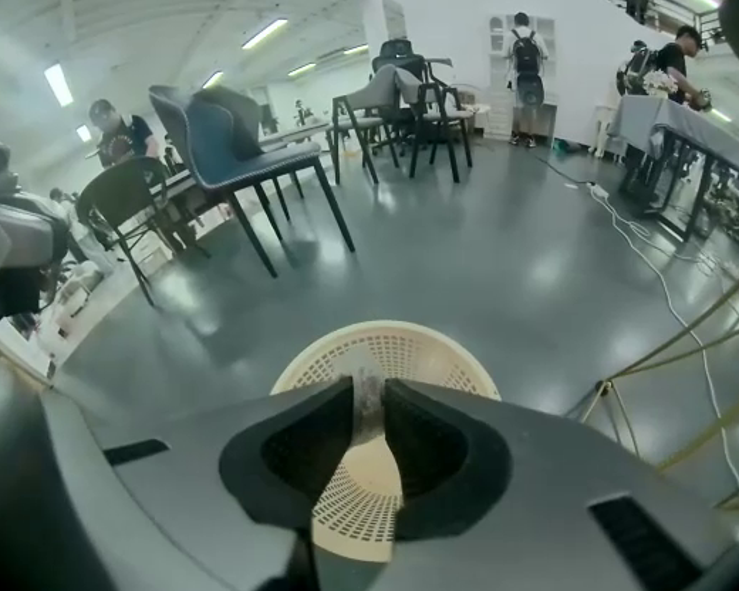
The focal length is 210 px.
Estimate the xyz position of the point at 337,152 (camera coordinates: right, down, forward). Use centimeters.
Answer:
(-24.3, -109.4, 142.0)

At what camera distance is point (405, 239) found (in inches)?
36.51

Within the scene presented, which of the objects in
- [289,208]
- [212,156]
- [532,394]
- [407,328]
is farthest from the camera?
[289,208]

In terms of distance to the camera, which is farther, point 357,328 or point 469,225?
point 469,225

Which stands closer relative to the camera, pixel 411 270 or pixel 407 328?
pixel 407 328

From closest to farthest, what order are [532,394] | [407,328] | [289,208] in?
1. [407,328]
2. [532,394]
3. [289,208]

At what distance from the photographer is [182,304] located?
849 mm

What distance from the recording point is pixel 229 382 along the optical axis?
573 mm

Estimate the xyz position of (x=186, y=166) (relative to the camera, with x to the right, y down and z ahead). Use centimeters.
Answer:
(-55.6, -37.6, 45.4)

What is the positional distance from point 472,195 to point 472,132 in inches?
112.53

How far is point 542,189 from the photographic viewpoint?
3.796 feet

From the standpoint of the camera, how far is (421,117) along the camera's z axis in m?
1.092

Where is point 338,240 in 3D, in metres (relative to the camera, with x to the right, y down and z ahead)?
(-0.146, -0.261, 0.995)

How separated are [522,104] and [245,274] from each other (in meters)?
3.548

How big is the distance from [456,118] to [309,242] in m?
1.204

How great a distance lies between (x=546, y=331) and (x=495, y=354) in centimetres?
19.3

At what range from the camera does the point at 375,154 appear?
220.2 cm

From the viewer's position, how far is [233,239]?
3.981 feet

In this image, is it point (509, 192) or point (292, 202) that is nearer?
point (509, 192)

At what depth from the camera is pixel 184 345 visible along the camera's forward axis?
680mm

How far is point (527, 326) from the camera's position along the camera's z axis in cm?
56.7

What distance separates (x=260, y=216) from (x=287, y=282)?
884 millimetres

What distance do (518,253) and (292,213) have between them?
1.320 meters
